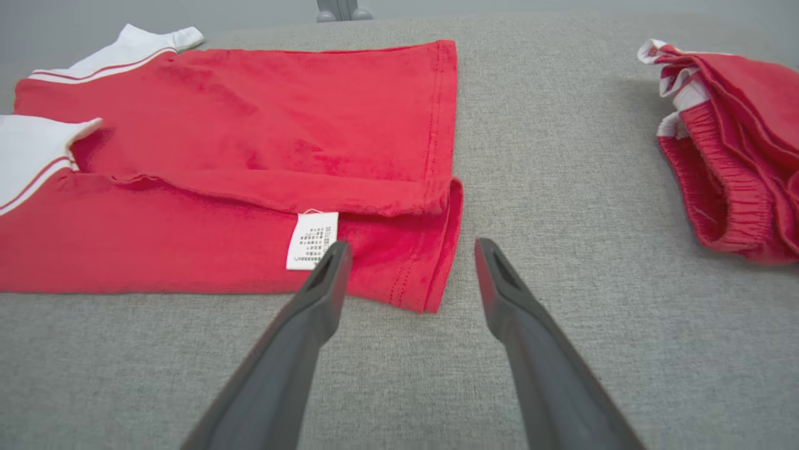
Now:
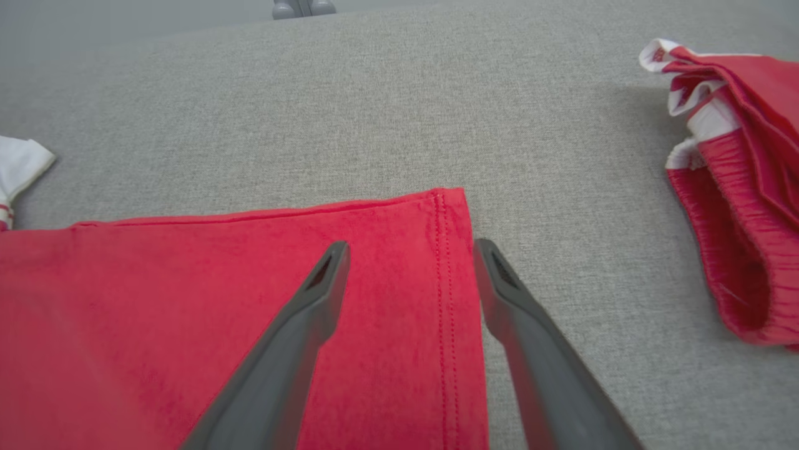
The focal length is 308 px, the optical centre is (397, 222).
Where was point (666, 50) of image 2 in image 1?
[658, 47]
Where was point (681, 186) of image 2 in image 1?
[668, 149]
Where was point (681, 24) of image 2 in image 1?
[676, 35]
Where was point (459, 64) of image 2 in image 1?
[494, 58]
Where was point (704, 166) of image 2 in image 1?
[687, 136]
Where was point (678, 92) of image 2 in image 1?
[666, 79]
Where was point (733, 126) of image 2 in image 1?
[704, 98]
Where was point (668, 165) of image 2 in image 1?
[658, 133]
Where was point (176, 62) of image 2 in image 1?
[260, 48]
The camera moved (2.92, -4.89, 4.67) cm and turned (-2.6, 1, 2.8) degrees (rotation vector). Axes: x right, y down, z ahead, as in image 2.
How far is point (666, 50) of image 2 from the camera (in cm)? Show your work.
Same point in image 1: (658, 47)
Lens distortion: too large to triangulate
Depth by eye ≈ 15.3 cm
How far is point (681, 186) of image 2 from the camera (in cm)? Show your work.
Same point in image 1: (668, 149)
Lens distortion: too large to triangulate
Depth by eye ≈ 15.5 cm
